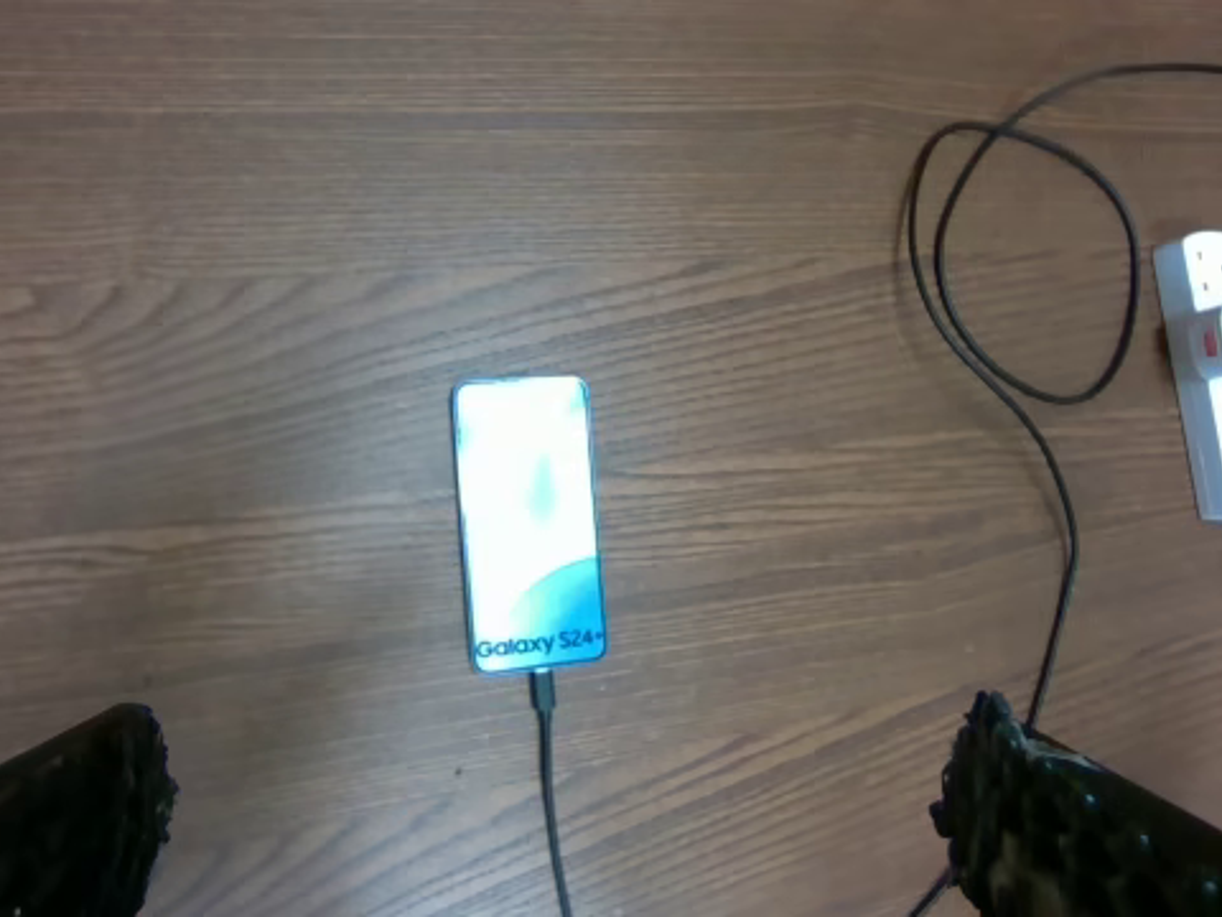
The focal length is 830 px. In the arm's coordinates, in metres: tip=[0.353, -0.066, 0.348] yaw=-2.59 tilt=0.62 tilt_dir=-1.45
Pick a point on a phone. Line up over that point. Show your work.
Phone: at (523, 419)
Going straight down, the gripper lands at: (373, 588)
Error right in the picture ≈ 0.076 m
Error up in the picture ≈ 0.092 m
Picture right, in the arm's axes = (cos(yaw), sin(yaw)) = (cos(-2.59), sin(-2.59)) = (-0.852, -0.524)
Picture up, in the arm's axes = (-sin(yaw), cos(yaw)) = (0.524, -0.852)
Move = error right × picture right + error up × picture up = 0.076 × (-0.852, -0.524) + 0.092 × (0.524, -0.852) = (-0.017, -0.118) m
Target = tip + move = (0.353, -0.066) + (-0.017, -0.118) = (0.336, -0.184) m
Length of the move = √((-0.017)² + (-0.118)²) = 0.119 m
Already lined up (within 0.02 m)? 0.119 ≥ 0.02, so no
